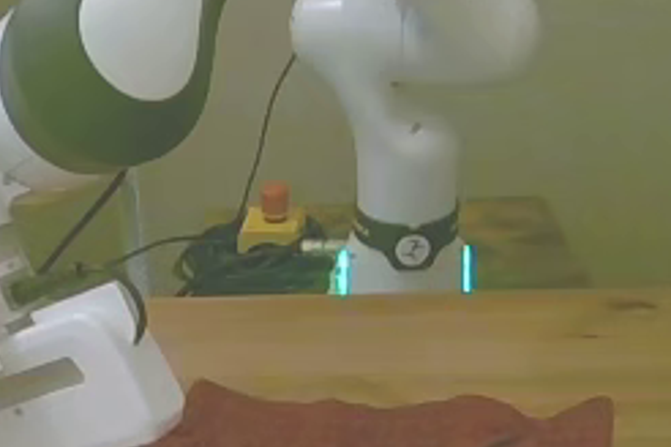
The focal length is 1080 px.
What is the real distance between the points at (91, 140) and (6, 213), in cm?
8.6
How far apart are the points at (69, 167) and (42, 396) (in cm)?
11.5
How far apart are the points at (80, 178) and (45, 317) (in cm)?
7.8
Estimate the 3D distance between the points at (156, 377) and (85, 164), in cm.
10.9
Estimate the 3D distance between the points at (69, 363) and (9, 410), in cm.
5.0
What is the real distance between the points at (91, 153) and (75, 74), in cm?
3.8
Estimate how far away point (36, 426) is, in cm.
55.3
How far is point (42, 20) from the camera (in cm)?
48.7
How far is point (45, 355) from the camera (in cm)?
53.8
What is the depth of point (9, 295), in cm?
54.4
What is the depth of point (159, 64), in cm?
49.8
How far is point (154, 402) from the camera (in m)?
0.531
